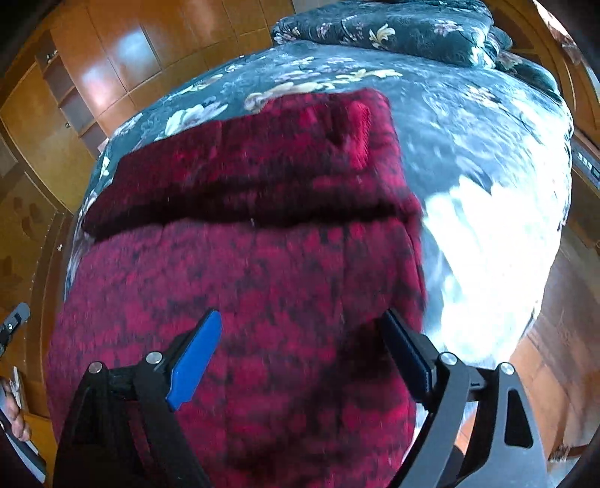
Operator: From the camera's point of view, is the surface at (289, 239) more than 20 centimetres away?
Robot: No
Operator: What's the straight distance from the surface at (401, 258) over to the surface at (326, 194), in cm? Number only.
Robot: 6.5
Operator: The surface at (216, 258): less than 8.9 centimetres from camera?
Robot: No
Operator: What's the range from the camera to the surface at (401, 258), in cm? Number only.
Robot: 12.6
Operator: Report the point-to-point distance between the surface at (170, 240) and the surface at (289, 239). I need it in cm. Number only.
Robot: 11.2
Operator: From the camera, how far is the surface at (170, 240), in cm? Number only.
Robot: 18.4
Operator: Estimate depth: the surface at (467, 330). I need it in cm. Number only.
Robot: 12.7
